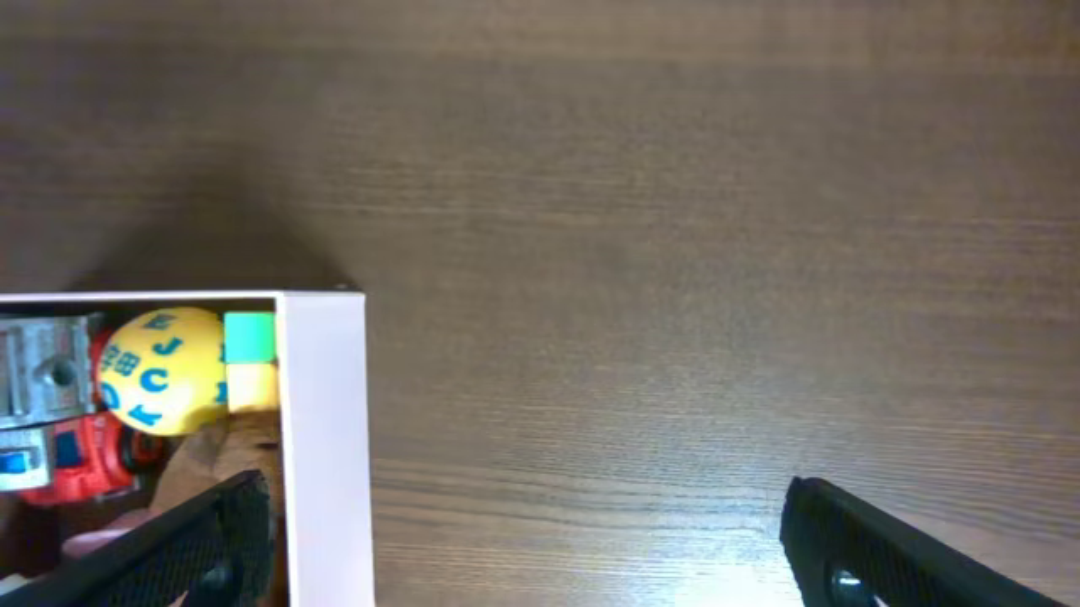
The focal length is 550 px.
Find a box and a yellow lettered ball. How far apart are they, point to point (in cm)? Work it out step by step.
Box: pixel (321, 314), depth ≈ 24.9 cm
Yellow lettered ball: pixel (159, 365), depth ≈ 25.1 cm
Difference across the image ≈ 8.0 cm
Depth difference = 25.1 - 24.9 = 0.2 cm
Total distance = √(difference across the image² + depth difference²) = √(8.0² + 0.2²) = 8.0 cm
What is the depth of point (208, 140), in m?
0.32
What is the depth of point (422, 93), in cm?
31.7
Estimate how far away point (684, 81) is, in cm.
31.7
